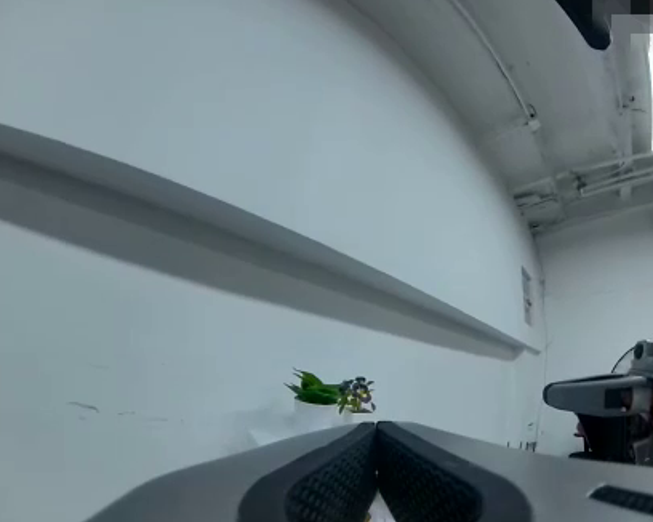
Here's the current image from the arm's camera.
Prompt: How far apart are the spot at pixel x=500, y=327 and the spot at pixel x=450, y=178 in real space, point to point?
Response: 0.98 metres

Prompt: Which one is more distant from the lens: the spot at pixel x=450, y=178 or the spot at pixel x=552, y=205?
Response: The spot at pixel x=552, y=205

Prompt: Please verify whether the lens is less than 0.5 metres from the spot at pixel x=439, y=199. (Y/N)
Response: N

